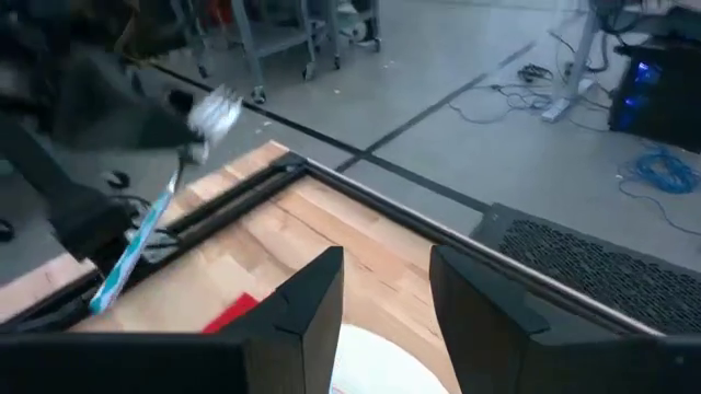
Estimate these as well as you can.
What distance separates the point at (486, 336) from the camera?
about 7 cm

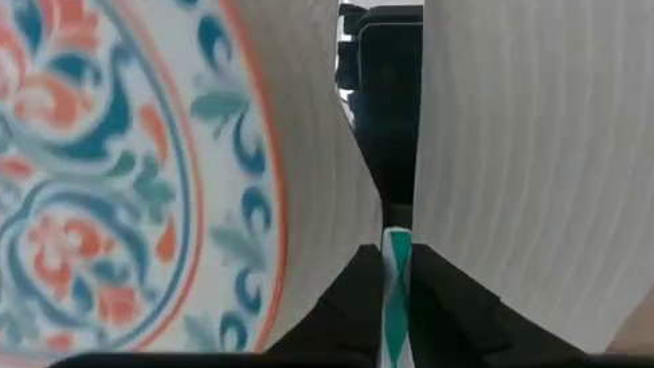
What distance separates the point at (399, 171) from the camera?
about 10 cm

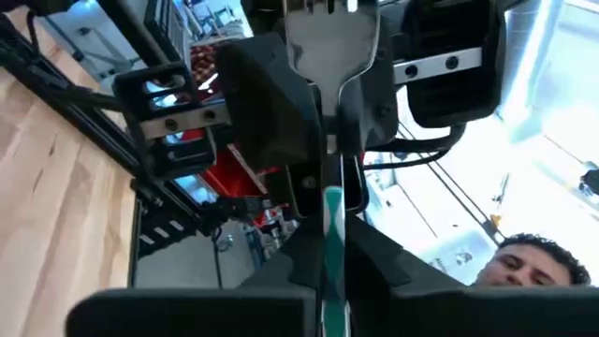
What distance separates the point at (540, 54) from the camera?
about 219 cm

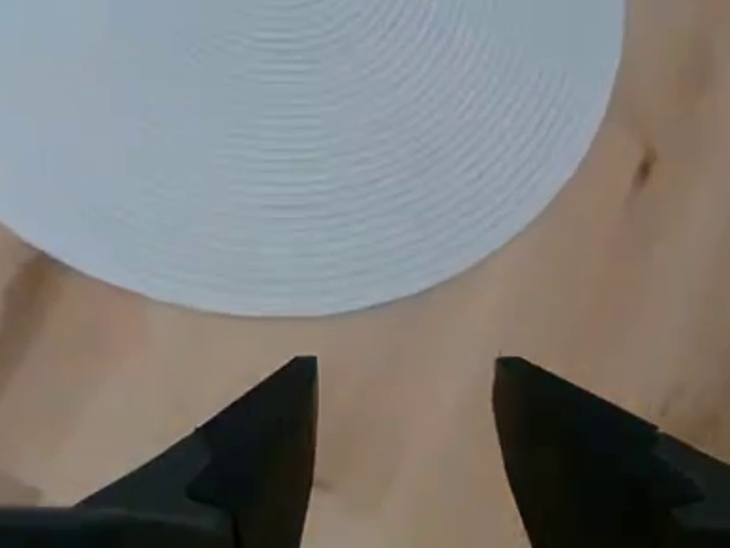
What distance separates the point at (346, 458) from the camera?
about 26 cm

